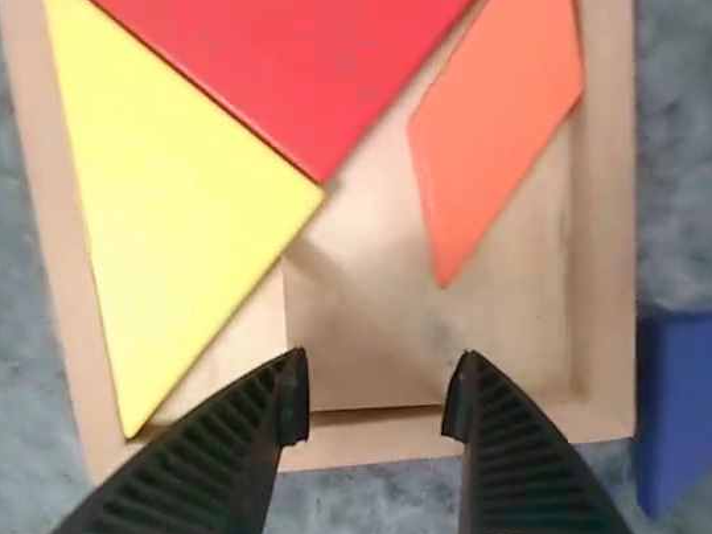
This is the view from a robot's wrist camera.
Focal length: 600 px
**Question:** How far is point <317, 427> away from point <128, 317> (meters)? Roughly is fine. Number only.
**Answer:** 0.05

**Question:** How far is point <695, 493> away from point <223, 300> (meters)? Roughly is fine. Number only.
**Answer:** 0.12

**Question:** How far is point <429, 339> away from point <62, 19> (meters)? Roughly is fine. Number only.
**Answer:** 0.10

